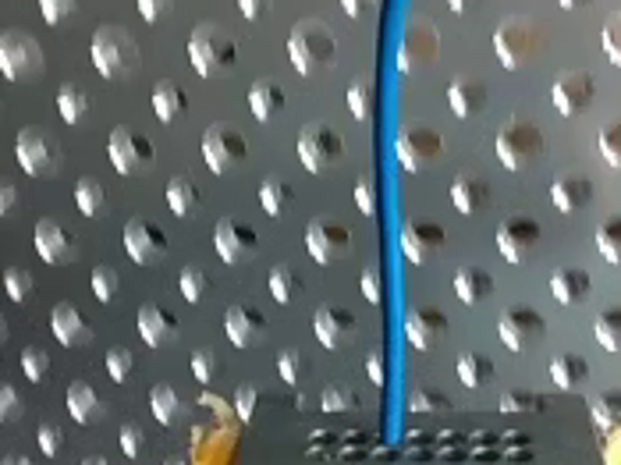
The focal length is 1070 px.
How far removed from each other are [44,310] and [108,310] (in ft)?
0.049

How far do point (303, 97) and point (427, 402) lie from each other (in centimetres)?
7.2

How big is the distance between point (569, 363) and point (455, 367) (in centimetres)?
2.4

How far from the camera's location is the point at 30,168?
0.766ft

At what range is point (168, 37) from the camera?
0.713 feet

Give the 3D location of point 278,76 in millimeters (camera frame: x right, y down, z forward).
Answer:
(-6, -31, 215)

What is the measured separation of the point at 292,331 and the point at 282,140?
4.2 centimetres

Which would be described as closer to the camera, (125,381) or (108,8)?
(108,8)

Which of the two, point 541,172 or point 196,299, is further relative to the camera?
point 196,299

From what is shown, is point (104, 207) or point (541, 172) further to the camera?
point (104, 207)

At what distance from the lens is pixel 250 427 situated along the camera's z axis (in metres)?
0.125

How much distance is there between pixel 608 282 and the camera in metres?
0.215

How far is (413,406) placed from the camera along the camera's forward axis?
23.3cm

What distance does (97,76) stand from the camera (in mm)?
223

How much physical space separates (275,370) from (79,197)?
0.183 ft

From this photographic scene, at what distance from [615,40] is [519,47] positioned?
0.059ft

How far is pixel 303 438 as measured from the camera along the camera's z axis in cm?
12.2

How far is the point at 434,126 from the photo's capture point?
0.212 m

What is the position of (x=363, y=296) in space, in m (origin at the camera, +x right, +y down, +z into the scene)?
(0.011, 0.014, 0.227)

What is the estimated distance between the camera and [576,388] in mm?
224

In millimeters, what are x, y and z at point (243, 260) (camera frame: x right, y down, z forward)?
(-14, 6, 230)
